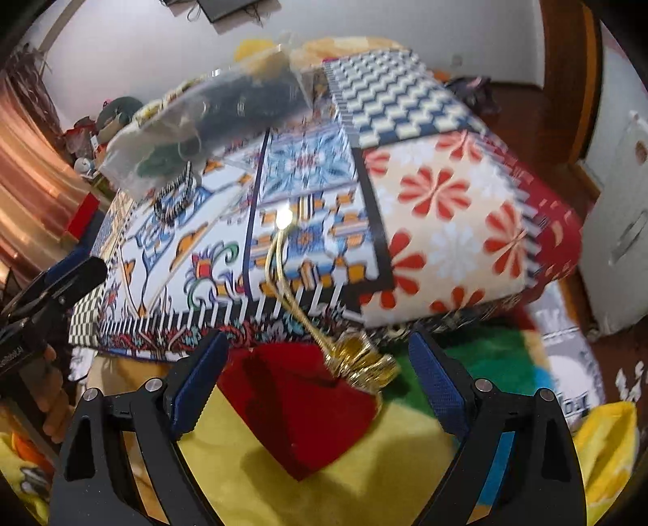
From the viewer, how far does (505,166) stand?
0.356 feet

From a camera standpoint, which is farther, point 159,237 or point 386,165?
point 159,237

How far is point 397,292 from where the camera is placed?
0.11m

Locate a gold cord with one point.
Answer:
(279, 247)

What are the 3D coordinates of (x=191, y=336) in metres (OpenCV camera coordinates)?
(-0.078, 0.042, 0.138)

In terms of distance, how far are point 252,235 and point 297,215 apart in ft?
0.10

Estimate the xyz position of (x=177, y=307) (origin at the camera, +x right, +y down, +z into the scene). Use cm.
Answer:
(-9.0, 2.5, 14.3)

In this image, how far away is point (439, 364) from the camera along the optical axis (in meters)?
0.08

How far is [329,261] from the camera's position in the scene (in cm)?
11.8

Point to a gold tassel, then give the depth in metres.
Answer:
(360,360), 0.109 metres

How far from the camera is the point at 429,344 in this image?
3.57 inches

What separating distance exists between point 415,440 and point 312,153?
0.19m

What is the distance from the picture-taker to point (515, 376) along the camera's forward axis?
0.374ft

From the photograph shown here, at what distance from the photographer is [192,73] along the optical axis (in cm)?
112.2

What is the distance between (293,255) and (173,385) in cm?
8.2

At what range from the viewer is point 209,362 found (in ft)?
0.29

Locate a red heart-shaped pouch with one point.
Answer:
[299,412]

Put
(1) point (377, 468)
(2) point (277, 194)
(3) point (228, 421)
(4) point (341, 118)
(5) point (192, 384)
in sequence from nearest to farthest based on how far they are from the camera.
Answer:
1. (5) point (192, 384)
2. (1) point (377, 468)
3. (3) point (228, 421)
4. (2) point (277, 194)
5. (4) point (341, 118)

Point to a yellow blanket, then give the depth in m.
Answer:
(364, 477), 0.097 m

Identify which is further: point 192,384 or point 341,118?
point 341,118

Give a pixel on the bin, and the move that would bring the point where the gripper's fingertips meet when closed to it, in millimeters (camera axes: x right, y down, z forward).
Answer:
[133, 162], offset (-206, -156, 77)

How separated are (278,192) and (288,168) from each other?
24mm
